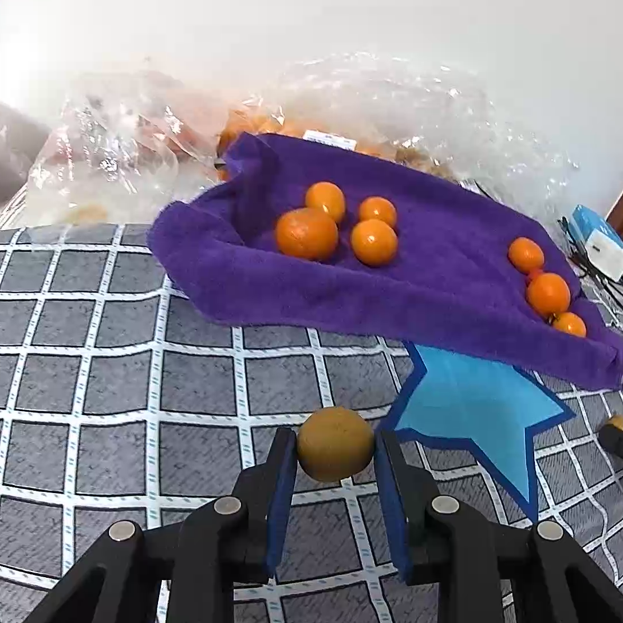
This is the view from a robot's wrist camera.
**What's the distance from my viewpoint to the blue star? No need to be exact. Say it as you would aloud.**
Eight inches.

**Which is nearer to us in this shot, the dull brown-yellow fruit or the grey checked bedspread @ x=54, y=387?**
The dull brown-yellow fruit.

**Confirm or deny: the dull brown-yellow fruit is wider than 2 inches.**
No.

